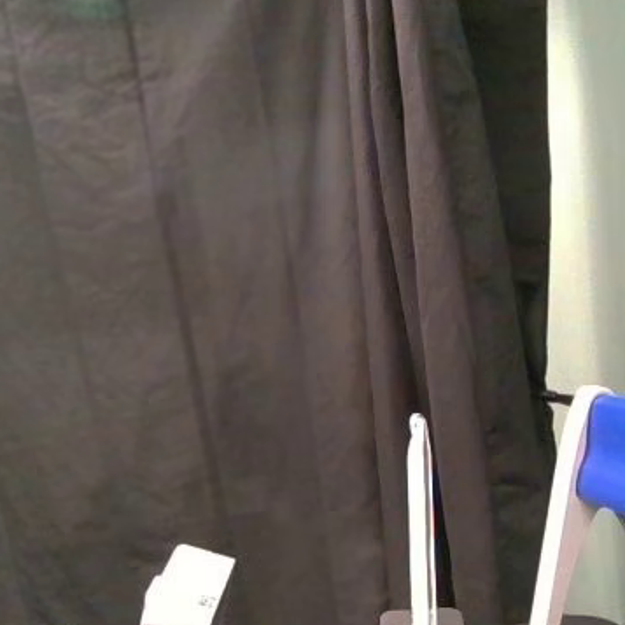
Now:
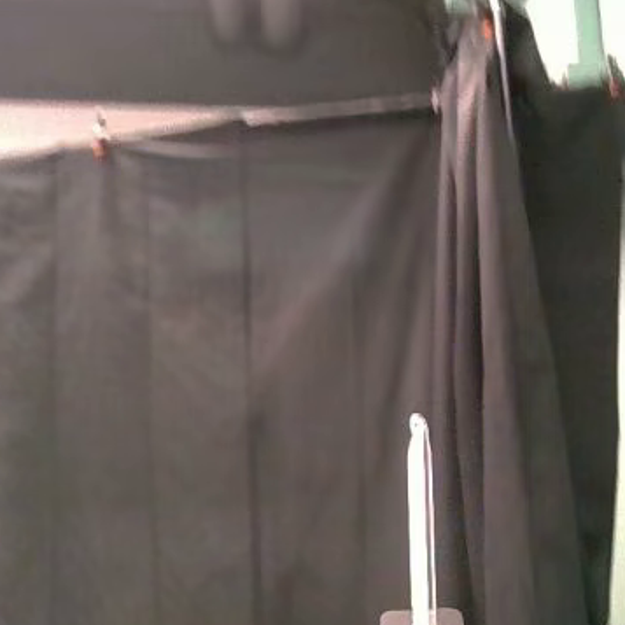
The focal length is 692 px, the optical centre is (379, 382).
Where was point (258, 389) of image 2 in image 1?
[162, 166]
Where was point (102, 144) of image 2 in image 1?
out of view
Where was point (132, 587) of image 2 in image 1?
[64, 389]
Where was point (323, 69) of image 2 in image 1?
out of view
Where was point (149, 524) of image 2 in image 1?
[69, 323]
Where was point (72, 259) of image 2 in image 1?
out of view
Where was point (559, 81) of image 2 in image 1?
out of view
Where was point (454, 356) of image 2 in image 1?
[370, 99]
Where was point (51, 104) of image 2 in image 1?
out of view
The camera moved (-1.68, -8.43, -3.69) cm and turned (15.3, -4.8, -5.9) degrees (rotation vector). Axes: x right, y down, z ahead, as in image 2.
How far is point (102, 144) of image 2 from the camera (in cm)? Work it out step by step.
Match in image 1: out of view, so can't triangulate
Estimated depth: about 138.6 cm
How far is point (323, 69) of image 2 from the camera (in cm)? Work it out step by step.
Match in image 1: out of view, so can't triangulate
Estimated depth: about 265.0 cm
